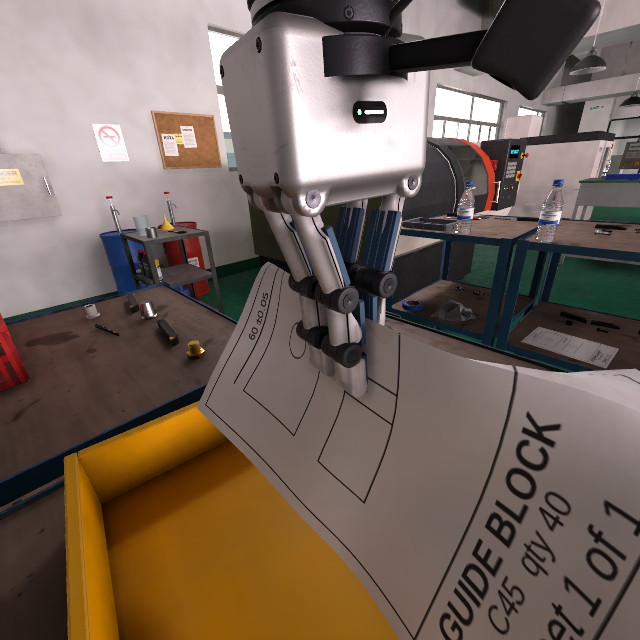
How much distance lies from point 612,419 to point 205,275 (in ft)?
9.436

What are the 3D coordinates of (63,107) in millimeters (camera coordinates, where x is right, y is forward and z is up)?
(-2283, 2886, 1892)

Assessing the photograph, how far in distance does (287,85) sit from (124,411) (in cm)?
48.5

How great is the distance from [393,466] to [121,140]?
4.111 m

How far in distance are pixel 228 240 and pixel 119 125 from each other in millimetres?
1612

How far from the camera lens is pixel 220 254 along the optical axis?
14.143ft

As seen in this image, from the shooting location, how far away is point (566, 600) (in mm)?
117

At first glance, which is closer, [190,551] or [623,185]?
[190,551]

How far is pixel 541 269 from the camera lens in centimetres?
174.5

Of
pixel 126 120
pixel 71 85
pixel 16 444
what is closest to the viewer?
pixel 16 444

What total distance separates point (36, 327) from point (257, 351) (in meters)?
0.742

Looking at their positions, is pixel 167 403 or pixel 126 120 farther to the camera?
pixel 126 120

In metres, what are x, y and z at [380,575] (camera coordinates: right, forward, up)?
(0.034, 0.182, -0.144)

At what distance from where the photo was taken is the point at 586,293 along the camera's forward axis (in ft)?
10.839

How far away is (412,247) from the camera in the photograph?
228.8 cm

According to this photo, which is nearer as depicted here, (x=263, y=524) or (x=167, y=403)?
(x=263, y=524)

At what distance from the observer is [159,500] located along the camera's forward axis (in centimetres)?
31.4

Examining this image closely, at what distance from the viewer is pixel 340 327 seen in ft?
0.574

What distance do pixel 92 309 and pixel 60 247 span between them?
314.8cm

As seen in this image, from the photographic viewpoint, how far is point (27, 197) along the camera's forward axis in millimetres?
2749

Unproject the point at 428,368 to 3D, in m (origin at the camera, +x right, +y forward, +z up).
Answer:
(0.052, 0.154, -0.023)

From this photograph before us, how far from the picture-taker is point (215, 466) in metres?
0.348

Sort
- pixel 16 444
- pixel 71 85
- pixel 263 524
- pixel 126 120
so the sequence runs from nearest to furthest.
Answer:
1. pixel 263 524
2. pixel 16 444
3. pixel 71 85
4. pixel 126 120
